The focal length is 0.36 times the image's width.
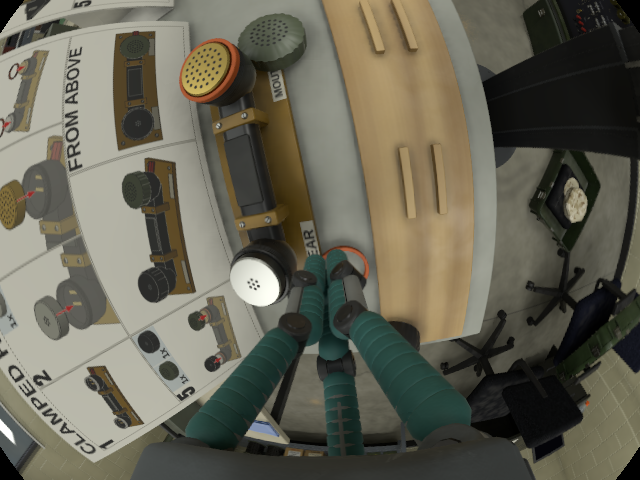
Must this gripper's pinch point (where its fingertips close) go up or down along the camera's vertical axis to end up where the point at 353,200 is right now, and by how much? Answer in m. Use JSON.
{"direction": "up", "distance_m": 0.059}

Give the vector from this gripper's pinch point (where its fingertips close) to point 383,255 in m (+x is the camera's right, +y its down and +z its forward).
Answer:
(0.053, -0.009, 0.040)

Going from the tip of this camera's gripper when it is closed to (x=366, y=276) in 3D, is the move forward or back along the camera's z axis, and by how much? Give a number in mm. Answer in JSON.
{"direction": "forward", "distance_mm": 53}

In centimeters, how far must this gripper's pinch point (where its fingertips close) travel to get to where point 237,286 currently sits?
7.1

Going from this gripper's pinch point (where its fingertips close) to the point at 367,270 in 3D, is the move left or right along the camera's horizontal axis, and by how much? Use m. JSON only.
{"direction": "right", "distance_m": 0.040}

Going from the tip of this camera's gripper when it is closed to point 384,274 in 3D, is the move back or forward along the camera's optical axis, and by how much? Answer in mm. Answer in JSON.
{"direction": "forward", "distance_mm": 46}

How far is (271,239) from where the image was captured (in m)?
0.18

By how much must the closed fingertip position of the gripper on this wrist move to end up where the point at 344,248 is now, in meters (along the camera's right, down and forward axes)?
(0.017, -0.016, 0.042)

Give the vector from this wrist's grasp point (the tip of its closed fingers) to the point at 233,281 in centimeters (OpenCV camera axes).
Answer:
(-7.2, 0.9, 0.1)

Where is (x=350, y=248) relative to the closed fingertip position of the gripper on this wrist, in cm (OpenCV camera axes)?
(2.2, -1.6, 4.3)

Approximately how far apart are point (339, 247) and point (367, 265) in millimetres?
33

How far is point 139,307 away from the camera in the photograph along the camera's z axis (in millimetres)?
157

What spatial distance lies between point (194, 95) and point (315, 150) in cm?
11.1

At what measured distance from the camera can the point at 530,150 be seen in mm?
785

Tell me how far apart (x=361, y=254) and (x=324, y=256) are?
3.4 centimetres

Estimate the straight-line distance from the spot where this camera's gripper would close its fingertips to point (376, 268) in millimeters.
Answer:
67

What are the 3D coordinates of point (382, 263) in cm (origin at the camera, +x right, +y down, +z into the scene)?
(5.8, 2.2, 20.8)

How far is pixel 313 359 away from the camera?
1468mm

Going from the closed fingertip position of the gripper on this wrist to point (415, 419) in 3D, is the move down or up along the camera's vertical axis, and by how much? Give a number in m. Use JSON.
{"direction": "down", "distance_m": 0.017}

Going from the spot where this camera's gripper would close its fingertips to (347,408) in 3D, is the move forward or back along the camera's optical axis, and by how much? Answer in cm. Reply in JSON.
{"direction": "back", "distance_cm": 8.4}
